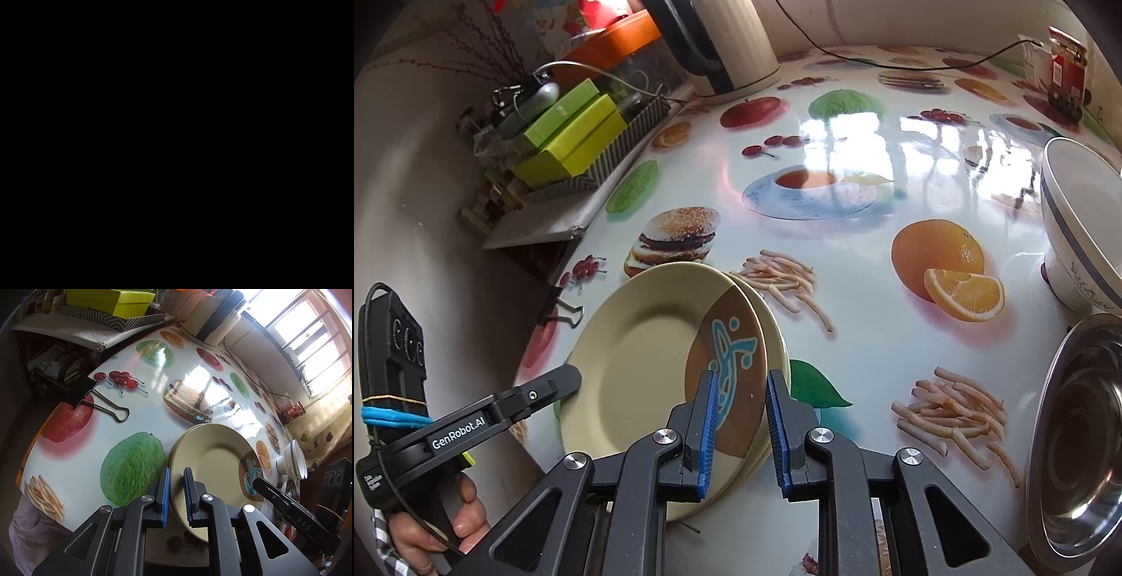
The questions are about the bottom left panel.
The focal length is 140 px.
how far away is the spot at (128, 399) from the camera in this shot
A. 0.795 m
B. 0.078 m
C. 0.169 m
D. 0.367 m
C
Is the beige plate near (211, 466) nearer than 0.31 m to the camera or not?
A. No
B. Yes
B
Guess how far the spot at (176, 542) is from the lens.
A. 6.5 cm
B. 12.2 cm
B
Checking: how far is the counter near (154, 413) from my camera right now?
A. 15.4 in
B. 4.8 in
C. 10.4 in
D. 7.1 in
D
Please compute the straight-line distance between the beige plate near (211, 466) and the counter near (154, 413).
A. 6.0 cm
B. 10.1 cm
B
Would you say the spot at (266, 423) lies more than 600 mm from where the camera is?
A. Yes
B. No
B
